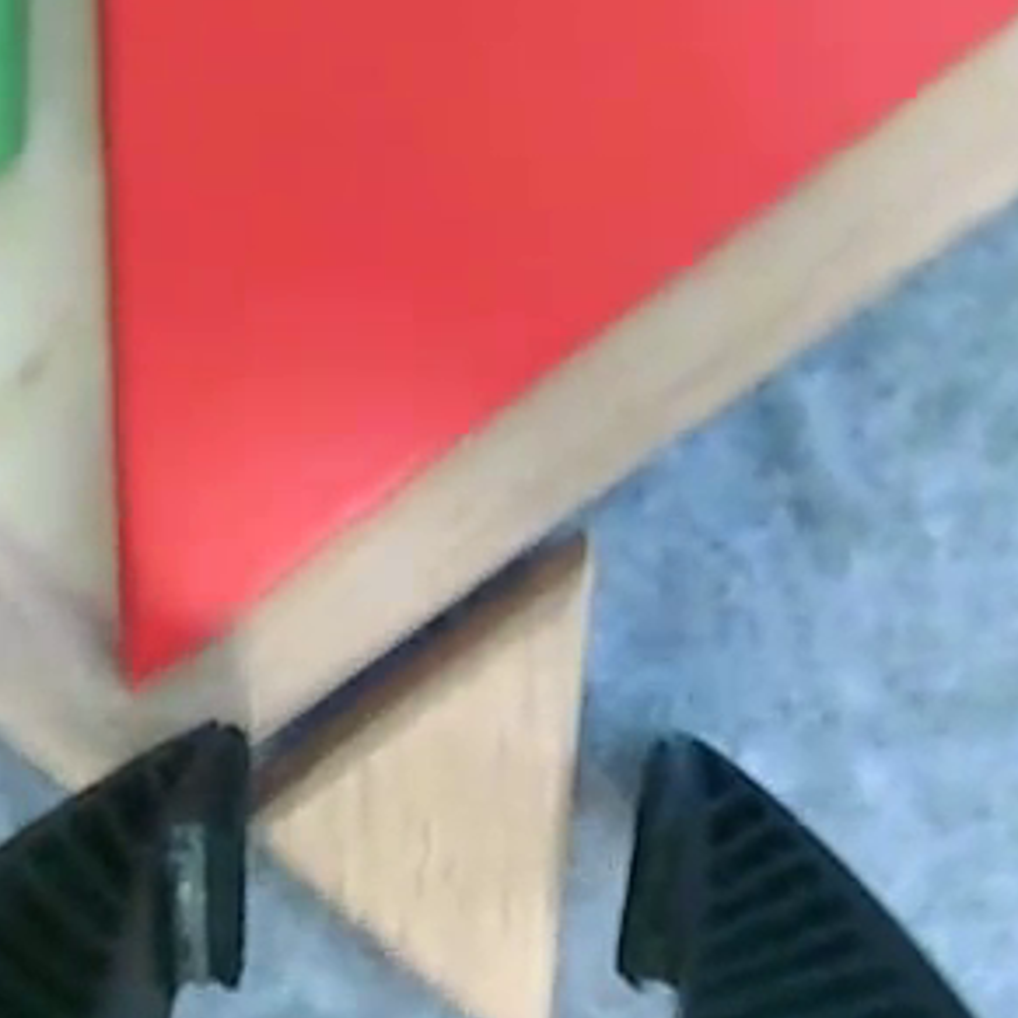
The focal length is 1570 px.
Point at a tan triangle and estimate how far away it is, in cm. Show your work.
Location: (428, 813)
Edge pixels: (306, 779), (567, 803)
Span in pixels = √((567 − 306)² + (803 − 779)²) = 262 px
Actual span ≈ 1.9 cm
Distance = focal length × actual span ÷ span in pixels = 1570 × 1.9 ÷ 262 = 11.4 cm
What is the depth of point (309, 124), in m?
0.089
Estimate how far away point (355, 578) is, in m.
0.106
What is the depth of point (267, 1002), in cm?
13.7
